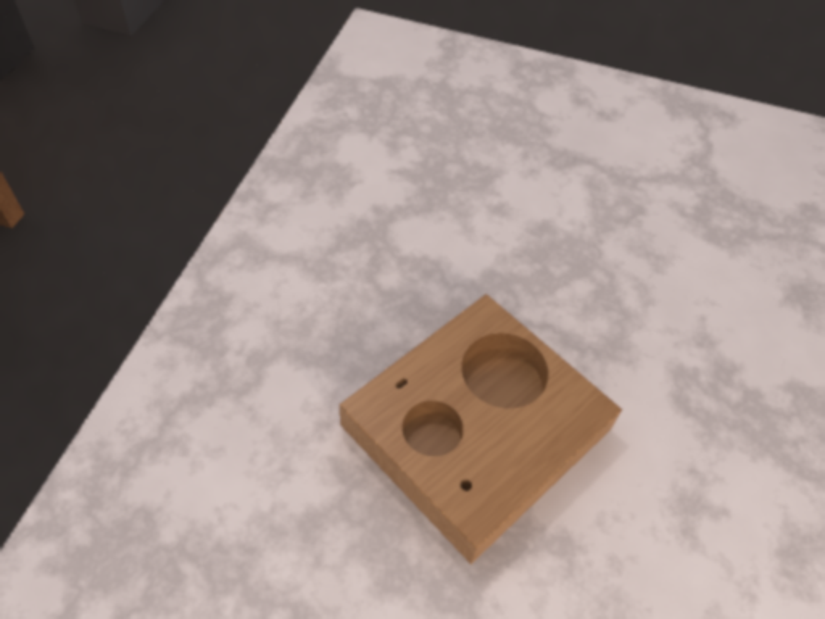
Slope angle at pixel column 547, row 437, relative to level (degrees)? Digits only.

0

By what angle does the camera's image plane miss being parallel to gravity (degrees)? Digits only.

54

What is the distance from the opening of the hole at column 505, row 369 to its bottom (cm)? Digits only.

2

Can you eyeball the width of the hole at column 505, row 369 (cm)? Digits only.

5

